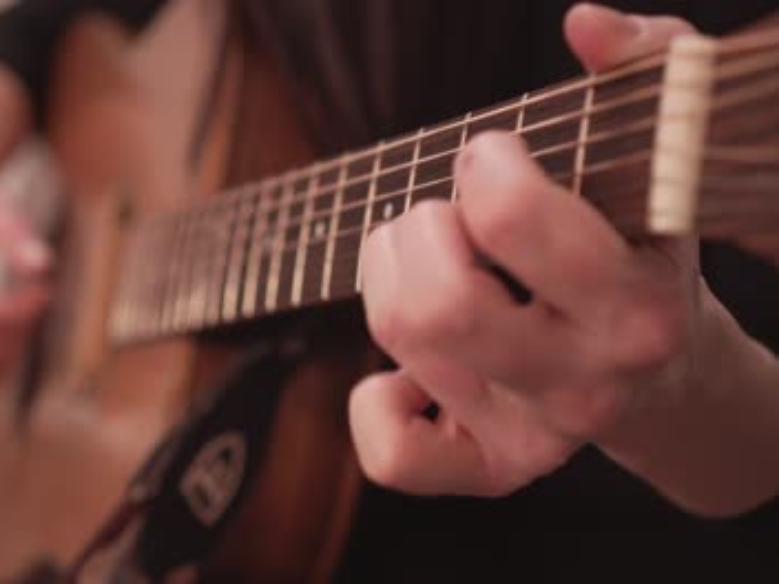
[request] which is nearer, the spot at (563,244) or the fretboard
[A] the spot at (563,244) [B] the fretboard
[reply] A
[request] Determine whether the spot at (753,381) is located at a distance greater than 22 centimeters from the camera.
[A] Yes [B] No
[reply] A
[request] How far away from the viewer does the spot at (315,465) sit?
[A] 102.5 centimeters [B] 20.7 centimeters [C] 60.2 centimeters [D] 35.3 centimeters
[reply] C
